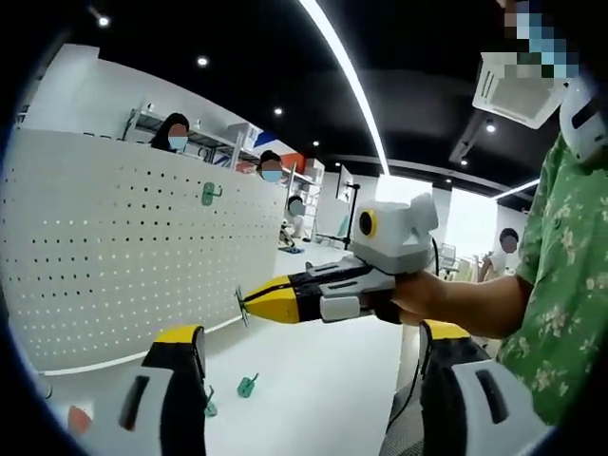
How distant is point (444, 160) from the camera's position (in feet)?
12.421

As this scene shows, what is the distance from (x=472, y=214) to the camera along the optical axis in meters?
4.321

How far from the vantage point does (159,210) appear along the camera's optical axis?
25.6 centimetres

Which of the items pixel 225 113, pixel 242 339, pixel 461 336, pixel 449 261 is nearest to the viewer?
pixel 461 336

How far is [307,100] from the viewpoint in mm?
2851

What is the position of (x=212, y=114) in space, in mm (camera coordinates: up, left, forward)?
(1850, 1515, 2482)

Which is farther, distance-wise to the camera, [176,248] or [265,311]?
[176,248]

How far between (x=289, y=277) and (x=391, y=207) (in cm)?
11.9

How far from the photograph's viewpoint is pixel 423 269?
17.2 centimetres

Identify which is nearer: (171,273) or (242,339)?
(171,273)

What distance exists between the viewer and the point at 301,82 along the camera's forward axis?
2.353 meters

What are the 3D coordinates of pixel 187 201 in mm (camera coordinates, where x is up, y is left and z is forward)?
(54, 213, 304)

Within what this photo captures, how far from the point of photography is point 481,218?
4187 millimetres

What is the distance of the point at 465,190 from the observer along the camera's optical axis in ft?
14.543

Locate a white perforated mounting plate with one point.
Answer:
(123, 256)

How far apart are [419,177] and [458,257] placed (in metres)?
2.443

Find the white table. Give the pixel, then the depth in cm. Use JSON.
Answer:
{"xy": [323, 389], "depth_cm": 29.1}

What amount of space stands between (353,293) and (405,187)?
5692mm

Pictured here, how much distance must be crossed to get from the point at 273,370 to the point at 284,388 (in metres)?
0.053
